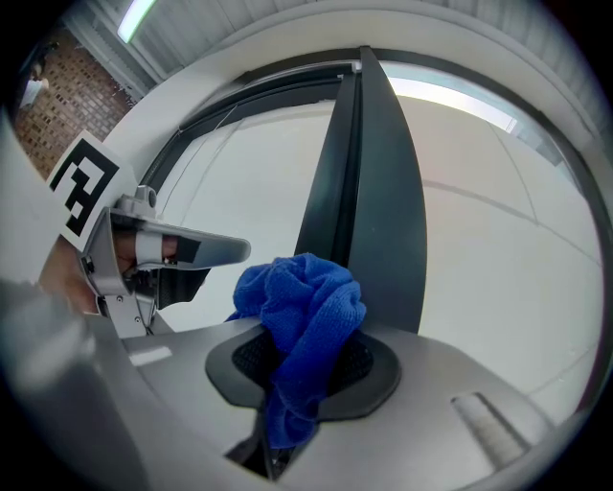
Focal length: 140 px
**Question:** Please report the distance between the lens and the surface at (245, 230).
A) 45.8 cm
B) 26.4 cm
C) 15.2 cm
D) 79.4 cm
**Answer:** B)

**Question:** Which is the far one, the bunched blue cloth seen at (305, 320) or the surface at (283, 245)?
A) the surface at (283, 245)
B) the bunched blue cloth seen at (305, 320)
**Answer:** A)

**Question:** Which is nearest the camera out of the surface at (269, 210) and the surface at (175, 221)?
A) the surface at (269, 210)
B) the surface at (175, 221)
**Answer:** A)

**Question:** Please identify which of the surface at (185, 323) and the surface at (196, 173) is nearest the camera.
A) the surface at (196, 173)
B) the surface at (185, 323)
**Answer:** B)

